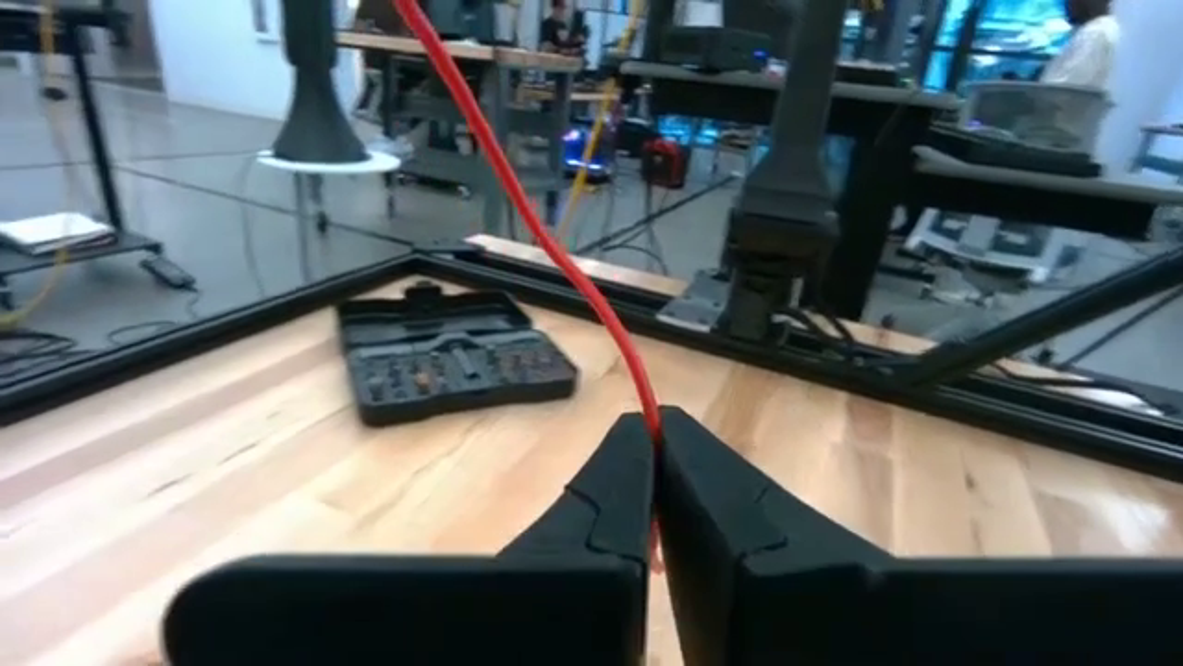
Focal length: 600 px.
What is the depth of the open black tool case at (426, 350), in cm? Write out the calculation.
Physical span ≈ 15.4 cm
Endpoints: (346, 363), (544, 333)
Apparent span = √((544 − 346)² + (363 − 333)²) = 200 px
Depth = focal length × physical span ÷ apparent span = 600 × 15.4 ÷ 200 = 46.2 cm
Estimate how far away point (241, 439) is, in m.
0.366
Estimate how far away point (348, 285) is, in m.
0.576
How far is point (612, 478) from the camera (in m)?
0.077
